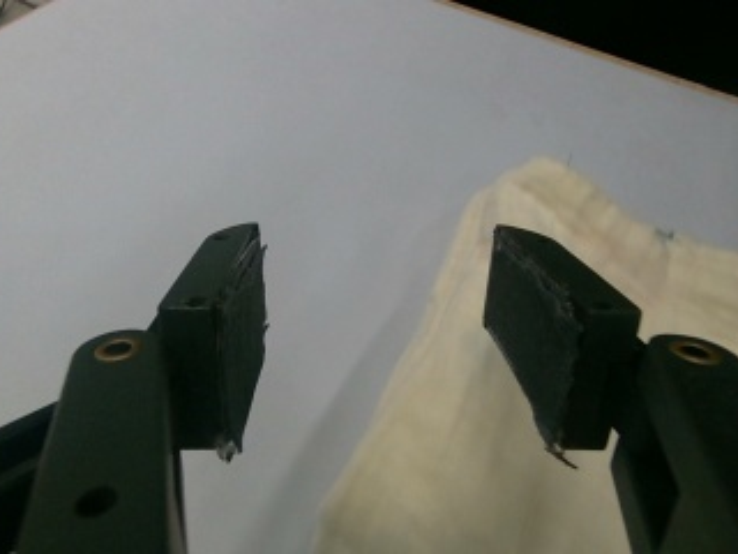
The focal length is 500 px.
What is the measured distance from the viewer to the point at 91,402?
0.062m

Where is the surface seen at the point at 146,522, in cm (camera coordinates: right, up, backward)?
(-2.1, -2.4, -4.7)

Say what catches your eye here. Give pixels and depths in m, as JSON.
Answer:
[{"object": "cloth", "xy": [501, 439], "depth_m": 0.157}]

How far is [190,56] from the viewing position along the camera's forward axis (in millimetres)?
256

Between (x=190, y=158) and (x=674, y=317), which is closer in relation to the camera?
(x=674, y=317)

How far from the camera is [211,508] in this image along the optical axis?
0.470 feet

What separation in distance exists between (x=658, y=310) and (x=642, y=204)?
51 millimetres

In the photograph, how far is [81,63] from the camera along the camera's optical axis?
0.251 metres

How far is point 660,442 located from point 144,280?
0.563ft

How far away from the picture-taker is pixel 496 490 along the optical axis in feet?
0.488

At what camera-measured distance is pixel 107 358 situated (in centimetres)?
7.0

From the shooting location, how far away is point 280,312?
7.02 inches

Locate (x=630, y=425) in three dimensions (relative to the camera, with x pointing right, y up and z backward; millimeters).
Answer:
(39, -22, -76)

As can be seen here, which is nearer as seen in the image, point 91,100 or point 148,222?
point 148,222

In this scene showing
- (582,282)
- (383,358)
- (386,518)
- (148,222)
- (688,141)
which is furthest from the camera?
(688,141)

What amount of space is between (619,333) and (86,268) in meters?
0.183

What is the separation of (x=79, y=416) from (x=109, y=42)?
268 millimetres

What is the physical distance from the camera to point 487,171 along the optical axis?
21.8 centimetres
